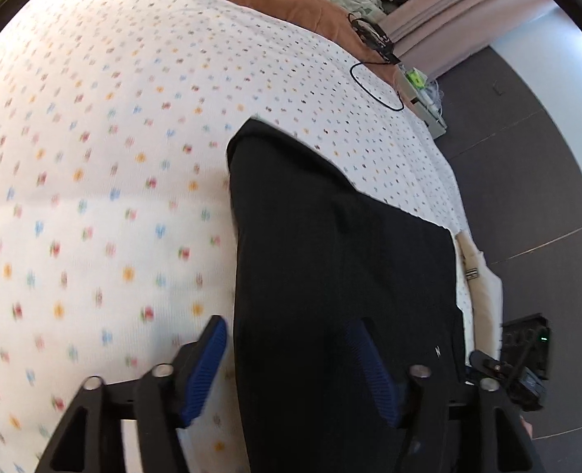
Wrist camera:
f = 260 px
If you measured straight from the spot at pixel <469, 122> to the spot at pixel <299, 388> with a ruler, what would you get (m)? Just the number. 1.789
If you measured straight from the spot at pixel <497, 319> to the spot at pixel <447, 186> with a ruler, what would you get (m)? Just the number. 0.363
If you measured straight from the spot at pixel <249, 387> to the spot at pixel <285, 92> with a ruler, what would you get (m)? Just the number. 0.320
Find the depth of the spot at pixel <497, 319>. (in m) Just the number. 0.427
Compare the spot at pixel <221, 426> with the spot at pixel <285, 92>: which one is closer to the camera? spot at pixel <221, 426>
how far away is the spot at pixel <469, 122> from the camera in this shot
(in m) Just the number. 1.222
Estimate depth: the spot at pixel <249, 387>. (in m) Just the number. 0.111
Note to self: check how much farther the spot at pixel <447, 186> is from the camera than the spot at pixel <299, 388>. (in m) Just the number. 0.462
